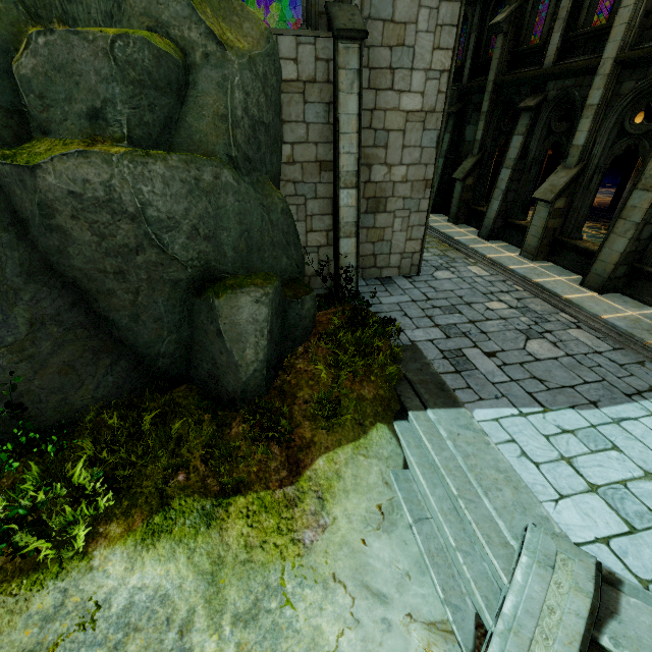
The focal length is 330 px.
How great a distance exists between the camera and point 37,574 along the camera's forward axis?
3.60 m

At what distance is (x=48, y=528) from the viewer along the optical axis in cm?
381

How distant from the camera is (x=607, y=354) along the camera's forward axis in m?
7.10

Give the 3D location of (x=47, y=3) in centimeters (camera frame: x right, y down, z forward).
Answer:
(-400, -463, 468)

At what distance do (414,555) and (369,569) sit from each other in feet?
2.04

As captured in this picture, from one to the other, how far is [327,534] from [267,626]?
3.88 feet

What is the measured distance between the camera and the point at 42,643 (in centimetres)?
325

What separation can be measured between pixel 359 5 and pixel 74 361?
29.8 ft

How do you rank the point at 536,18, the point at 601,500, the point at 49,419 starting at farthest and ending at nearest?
1. the point at 536,18
2. the point at 49,419
3. the point at 601,500

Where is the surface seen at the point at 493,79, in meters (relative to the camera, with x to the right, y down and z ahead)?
(6.53, -9.59, 12.70)

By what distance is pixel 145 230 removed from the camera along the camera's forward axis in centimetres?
437

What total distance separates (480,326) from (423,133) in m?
5.35

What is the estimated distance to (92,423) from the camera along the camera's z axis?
492cm

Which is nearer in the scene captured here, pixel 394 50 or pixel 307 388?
pixel 307 388

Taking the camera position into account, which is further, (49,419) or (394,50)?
(394,50)

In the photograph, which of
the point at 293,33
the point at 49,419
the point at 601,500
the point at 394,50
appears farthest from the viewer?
the point at 394,50

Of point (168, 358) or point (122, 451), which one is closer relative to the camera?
point (122, 451)

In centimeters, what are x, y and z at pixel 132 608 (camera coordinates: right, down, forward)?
(-214, 313, 361)

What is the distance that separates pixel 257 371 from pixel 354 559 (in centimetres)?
298

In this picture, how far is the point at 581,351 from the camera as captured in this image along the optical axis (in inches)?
282

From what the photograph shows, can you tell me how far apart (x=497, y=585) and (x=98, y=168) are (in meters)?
6.81

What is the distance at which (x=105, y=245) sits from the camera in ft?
14.6

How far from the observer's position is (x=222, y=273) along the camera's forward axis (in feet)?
17.7
